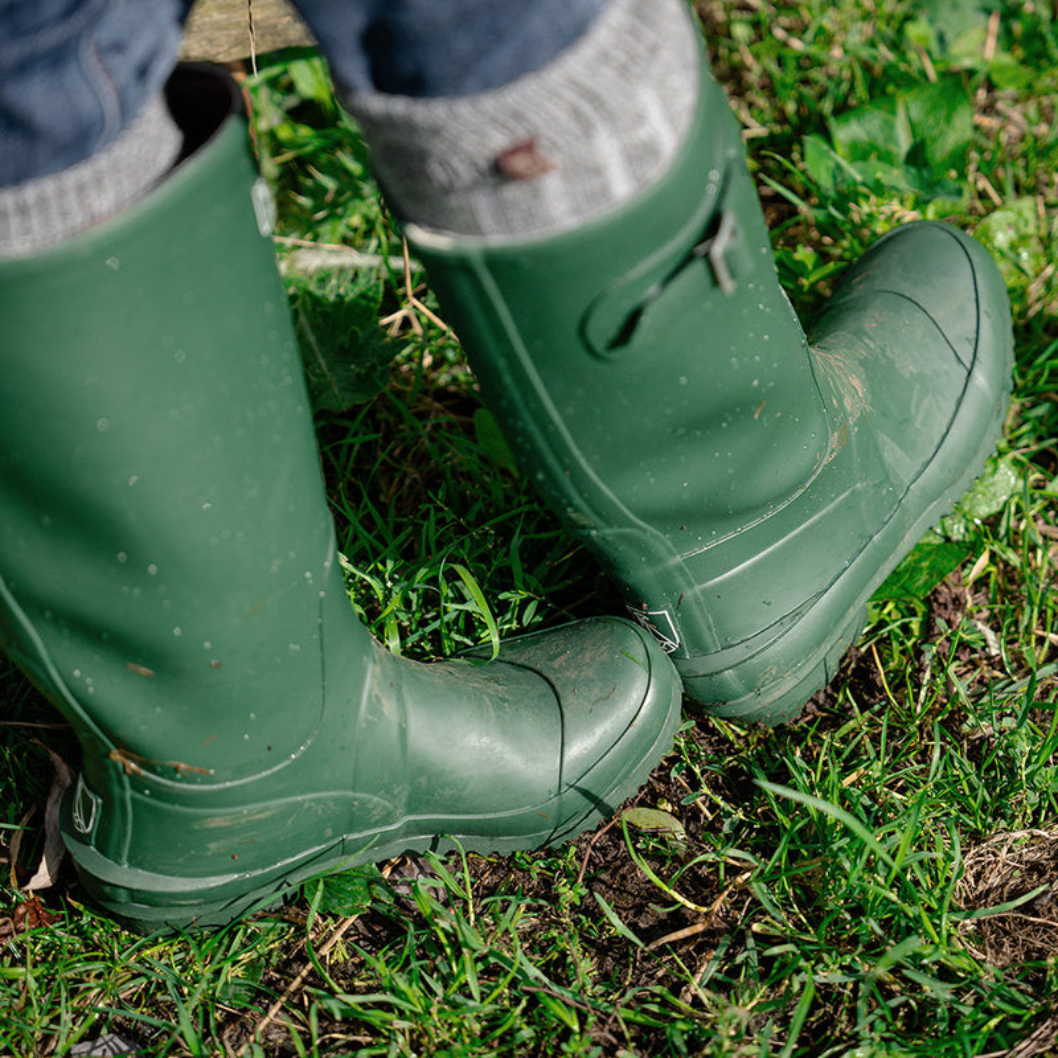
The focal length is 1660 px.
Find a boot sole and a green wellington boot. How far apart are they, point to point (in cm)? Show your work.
Boot sole: at (329, 857), depth: about 77.5 cm
Green wellington boot: at (735, 413), depth: about 72.9 cm
Offset across the image: about 27.4 cm
Depth offset = 77.5 - 72.9 = 4.6 cm
Straight-line distance = sqrt(offset across the image^2 + depth offset^2) = sqrt(27.4^2 + 4.6^2) = 27.8 cm
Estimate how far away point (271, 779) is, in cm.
72.9
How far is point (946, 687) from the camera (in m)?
0.845
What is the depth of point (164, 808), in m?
0.723
